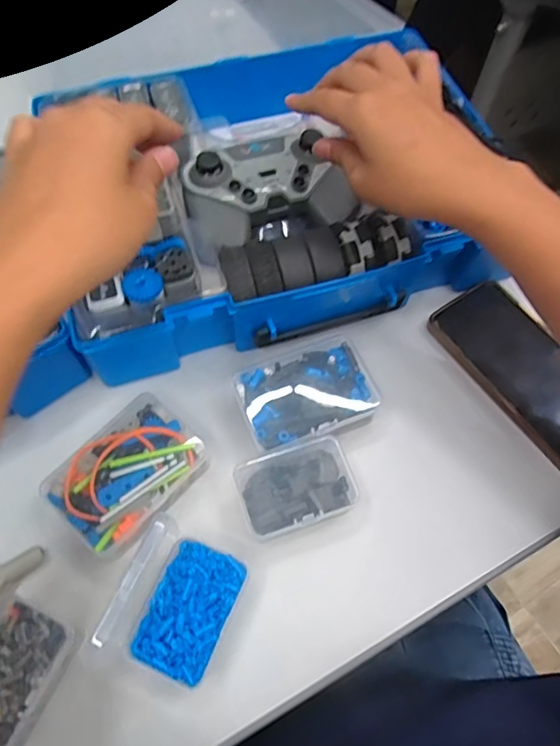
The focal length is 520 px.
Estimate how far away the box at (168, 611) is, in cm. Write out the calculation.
Edge pixels: (204, 543), (143, 664)
Actual span ≈ 8.3 cm
Span in the image = √((204 − 143)² + (664 − 543)²) = 136 px
Distance = focal length × actual span ÷ span in the image = 520 × 8.3 ÷ 136 = 31.7 cm
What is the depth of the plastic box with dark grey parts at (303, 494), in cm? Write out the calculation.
Edge pixels: (242, 505), (350, 470)
Actual span ≈ 7.8 cm
Span in the image = √((350 − 242)² + (505 − 470)²) = 114 px
Distance = focal length × actual span ÷ span in the image = 520 × 7.8 ÷ 114 = 35.6 cm
